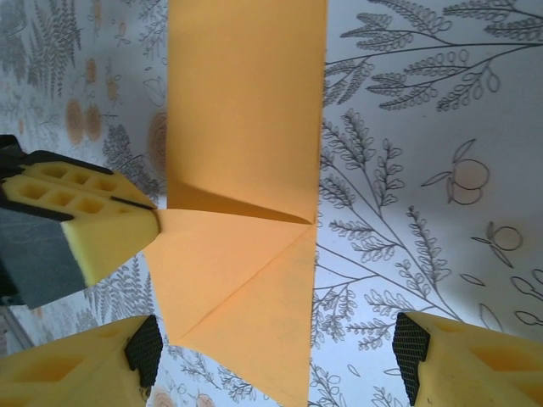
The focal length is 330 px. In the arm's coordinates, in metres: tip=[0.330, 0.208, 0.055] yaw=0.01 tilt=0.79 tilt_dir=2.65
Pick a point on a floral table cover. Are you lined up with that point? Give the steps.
Floral table cover: at (430, 220)
Spot straight below the gripper: (352, 287)
Gap right in the picture ≈ 0.027 m
Gap up in the picture ≈ 0.028 m
Picture right, in the arm's axes = (cos(yaw), sin(yaw)) = (cos(0.01), sin(0.01)) = (1.000, 0.010)
Picture up, in the arm's axes = (-sin(yaw), cos(yaw)) = (-0.010, 1.000)
Move = gap right × picture right + gap up × picture up = 0.027 × (1.000, 0.010) + 0.028 × (-0.010, 1.000) = (0.027, 0.028) m
Target = tip + move = (0.330, 0.208) + (0.027, 0.028) = (0.357, 0.236) m
Distance to move = √(0.027² + 0.028²) = 0.039 m
Lined up (within 0.02 m)? 0.039 ≥ 0.02, so no
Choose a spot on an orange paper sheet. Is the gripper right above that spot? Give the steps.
Orange paper sheet: at (231, 258)
Spot straight below the gripper: (352, 287)
Gap right in the picture ≈ -0.060 m
Gap up in the picture ≈ 0.004 m
Picture right, in the arm's axes = (cos(yaw), sin(yaw)) = (cos(0.01), sin(0.01)) = (1.000, 0.010)
Picture up, in the arm's axes = (-sin(yaw), cos(yaw)) = (-0.010, 1.000)
Move = gap right × picture right + gap up × picture up = -0.060 × (1.000, 0.010) + 0.004 × (-0.010, 1.000) = (-0.060, 0.003) m
Target = tip + move = (0.330, 0.208) + (-0.060, 0.003) = (0.270, 0.211) m
Distance to move = √((-0.060)² + 0.003²) = 0.060 m
Lined up (within 0.02 m)? 0.060 ≥ 0.02, so no
